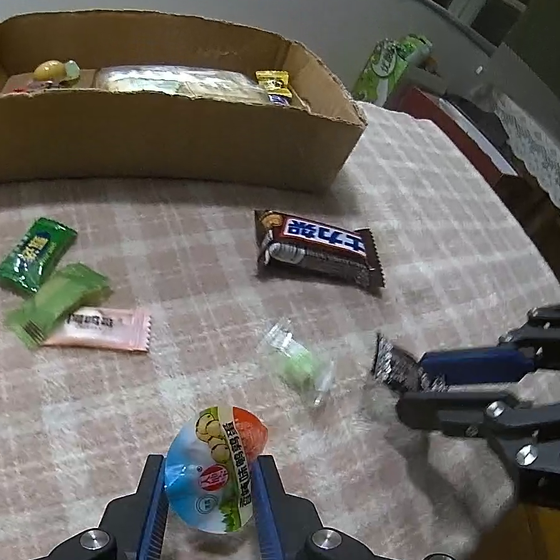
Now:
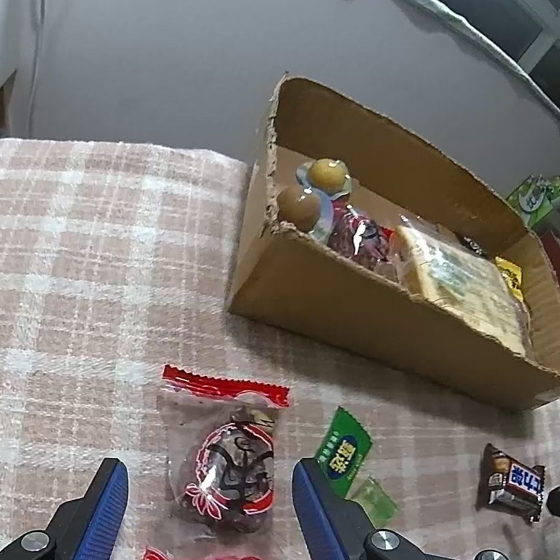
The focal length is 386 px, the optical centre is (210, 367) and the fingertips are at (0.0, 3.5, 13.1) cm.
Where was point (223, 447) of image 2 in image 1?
out of view
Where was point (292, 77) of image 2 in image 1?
[4, 20]
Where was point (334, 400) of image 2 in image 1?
[36, 215]
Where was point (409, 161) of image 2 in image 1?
[131, 32]
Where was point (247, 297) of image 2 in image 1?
out of view
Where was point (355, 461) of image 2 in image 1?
[47, 248]
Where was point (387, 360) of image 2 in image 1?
[98, 173]
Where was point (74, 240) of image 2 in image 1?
out of view
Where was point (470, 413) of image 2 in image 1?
[230, 197]
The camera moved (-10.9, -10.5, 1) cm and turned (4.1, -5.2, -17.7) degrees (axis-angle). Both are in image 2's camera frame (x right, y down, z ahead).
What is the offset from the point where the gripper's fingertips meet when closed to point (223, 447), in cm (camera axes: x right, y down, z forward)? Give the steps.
Match in image 1: out of view, so can't triangulate
Depth by eye: about 13.0 cm
Right of the camera = (x - centre x) * depth / focal length = (223 - 210) * 13.0 / 386 = 0.4 cm
Down from the camera = (y - centre y) * depth / focal length = (447 - 367) * 13.0 / 386 = 2.7 cm
Offset = (right, down, depth) - fingertips = (0.4, 2.7, 13.0) - (0.0, 3.5, 13.1) = (0.4, -0.8, -0.1) cm
Would closing now pinch that exact spot? yes
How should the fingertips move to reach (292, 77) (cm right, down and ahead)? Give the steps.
Match in image 1: (4, 20)
Lens distortion: too large to triangulate
Depth by eye: about 19.3 cm
Right of the camera: about 5.3 cm
Down from the camera: about -18.7 cm
Offset = (right, down, depth) - fingertips = (5.3, -18.7, 19.3) - (0.0, 3.5, 13.1) = (5.3, -22.2, 6.2) cm
Would closing now pinch that exact spot? no
